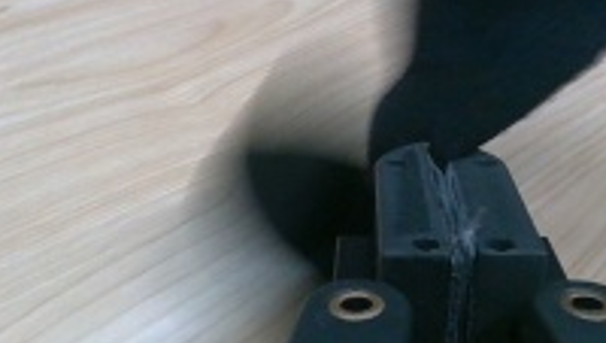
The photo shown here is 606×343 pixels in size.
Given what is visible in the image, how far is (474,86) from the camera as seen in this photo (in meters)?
0.125

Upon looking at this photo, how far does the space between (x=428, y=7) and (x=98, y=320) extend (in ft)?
0.426

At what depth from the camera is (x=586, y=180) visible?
0.265 metres

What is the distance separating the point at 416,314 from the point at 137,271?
0.151 m

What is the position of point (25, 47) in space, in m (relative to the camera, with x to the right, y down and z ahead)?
(-0.117, -0.053, 0.293)

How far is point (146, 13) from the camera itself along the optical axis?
325 millimetres

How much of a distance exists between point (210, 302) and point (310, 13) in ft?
0.608

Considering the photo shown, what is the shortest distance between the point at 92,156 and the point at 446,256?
0.651ft

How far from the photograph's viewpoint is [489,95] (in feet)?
0.410

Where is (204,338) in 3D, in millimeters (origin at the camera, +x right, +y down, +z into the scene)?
(-28, 49, 195)

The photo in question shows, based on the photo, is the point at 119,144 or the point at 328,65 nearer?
the point at 119,144

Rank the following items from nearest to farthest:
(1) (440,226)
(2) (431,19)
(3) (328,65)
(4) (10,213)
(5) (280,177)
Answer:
(1) (440,226), (2) (431,19), (4) (10,213), (5) (280,177), (3) (328,65)

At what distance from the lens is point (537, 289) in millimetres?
70

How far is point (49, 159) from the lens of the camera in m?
0.244

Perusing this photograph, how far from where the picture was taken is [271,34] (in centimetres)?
32.2

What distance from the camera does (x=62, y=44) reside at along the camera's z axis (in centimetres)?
29.9

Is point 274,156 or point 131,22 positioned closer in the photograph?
point 274,156

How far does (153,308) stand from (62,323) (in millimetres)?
25

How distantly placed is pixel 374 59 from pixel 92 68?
0.126 metres

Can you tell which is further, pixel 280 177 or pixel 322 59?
pixel 322 59

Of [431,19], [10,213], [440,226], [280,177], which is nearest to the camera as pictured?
[440,226]

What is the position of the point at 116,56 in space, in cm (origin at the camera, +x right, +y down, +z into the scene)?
(-8.0, -5.0, 29.5)

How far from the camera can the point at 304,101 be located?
11.22 inches
